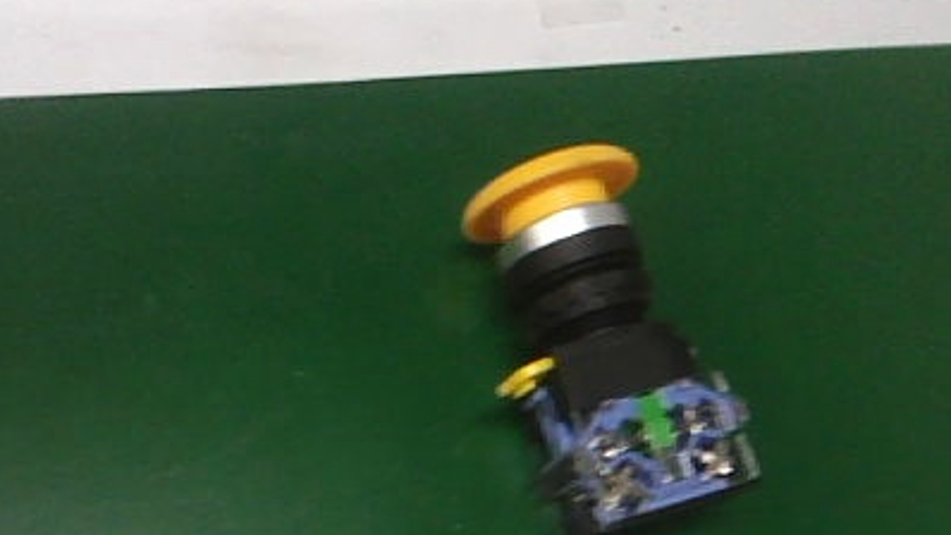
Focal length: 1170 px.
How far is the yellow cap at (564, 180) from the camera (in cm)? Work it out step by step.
True size ~ 4.0 cm
Endpoints: (465, 220), (631, 154)
Apparent size = sqrt((631 - 465)**2 + (220 - 154)**2) = 179 px
Depth = focal length * true size / apparent size = 1170 * 4.0 / 179 = 26.1 cm
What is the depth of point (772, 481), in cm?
26.1
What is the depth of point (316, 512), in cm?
24.0
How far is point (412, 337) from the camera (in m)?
0.256
